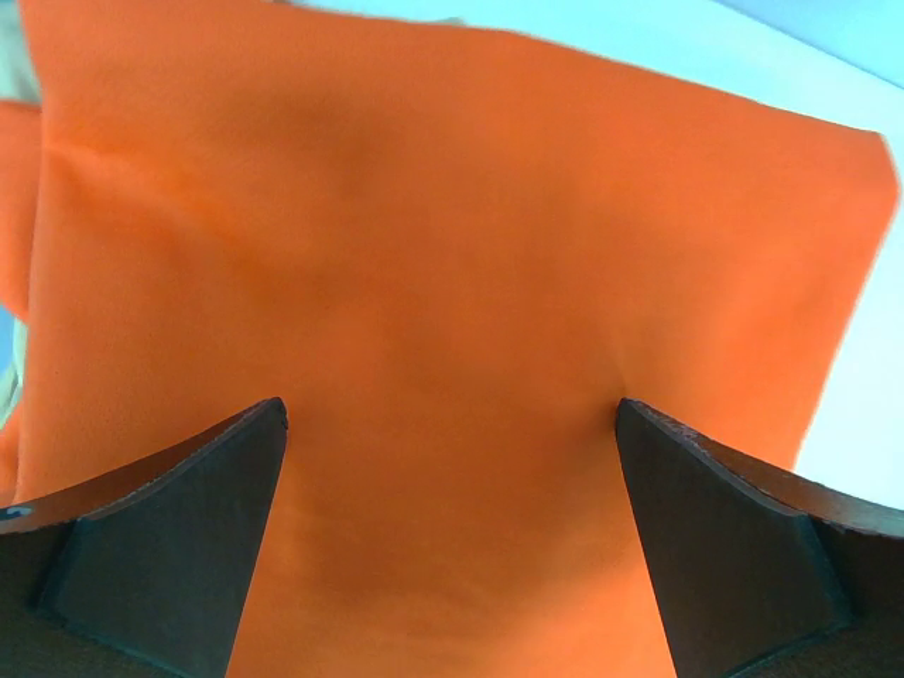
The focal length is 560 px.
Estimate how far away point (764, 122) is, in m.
0.155
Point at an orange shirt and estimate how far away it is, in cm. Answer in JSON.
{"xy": [452, 283], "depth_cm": 15.6}
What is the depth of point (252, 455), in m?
0.125
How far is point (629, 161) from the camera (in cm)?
15.5
